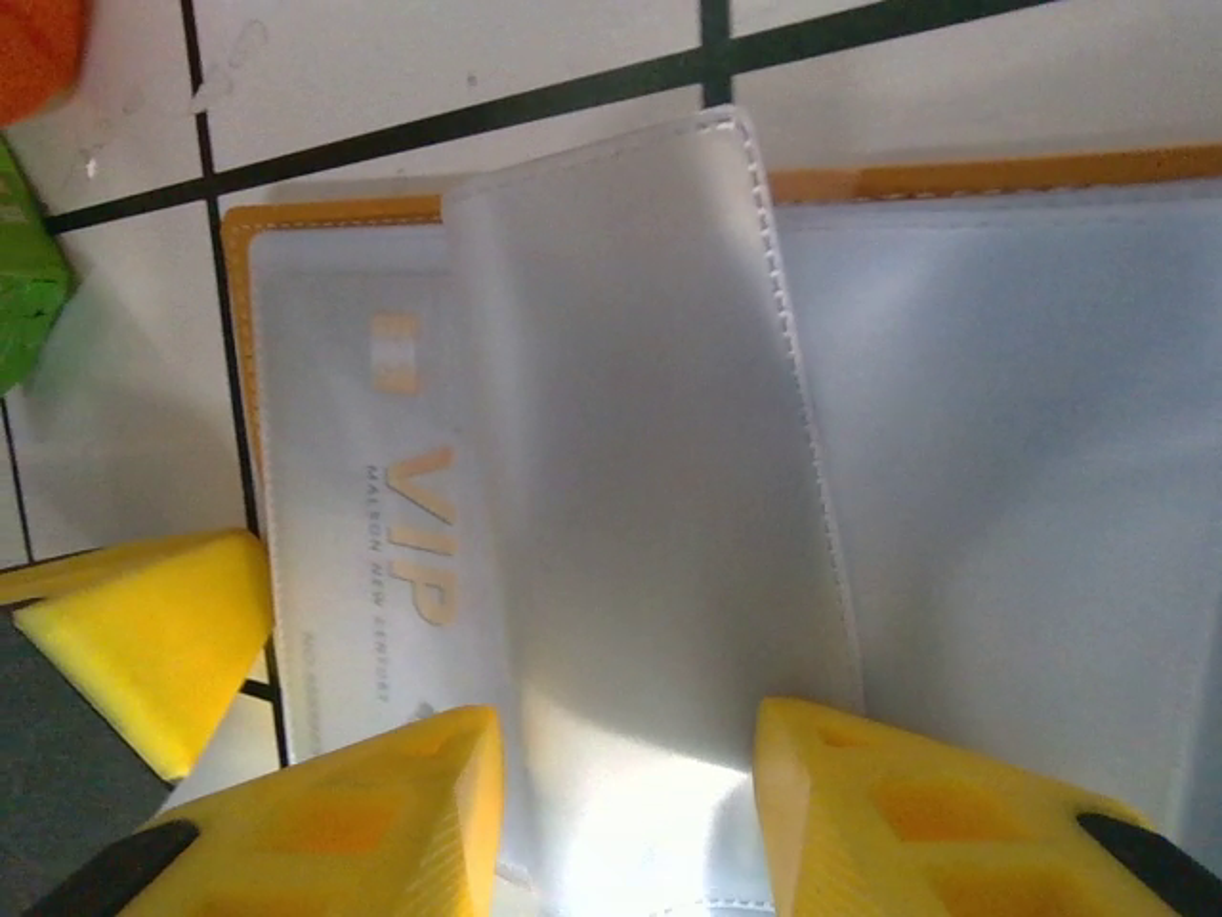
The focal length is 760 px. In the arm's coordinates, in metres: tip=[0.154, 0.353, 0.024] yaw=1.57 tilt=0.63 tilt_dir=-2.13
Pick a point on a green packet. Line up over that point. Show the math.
Green packet: pixel (35, 277)
Spot straight below the gripper: (640, 734)
Gap right in the picture ≈ -0.141 m
Gap up in the picture ≈ 0.067 m
Picture right, in the arm's axes = (cos(yaw), sin(yaw)) = (cos(1.57), sin(1.57)) = (0.001, 1.000)
Picture up, in the arm's axes = (-sin(yaw), cos(yaw)) = (-1.000, 0.001)
Move = gap right · picture right + gap up · picture up = -0.141 · (0.001, 1.000) + 0.067 · (-1.000, 0.001) = (-0.067, -0.141) m
Goal = tip + move = (0.154, 0.353) + (-0.067, -0.141) = (0.087, 0.212) m
Length of the move = √((-0.067)² + (-0.141)²) = 0.156 m
Already lined up (within 0.02 m)? 0.156 ≥ 0.02, so no
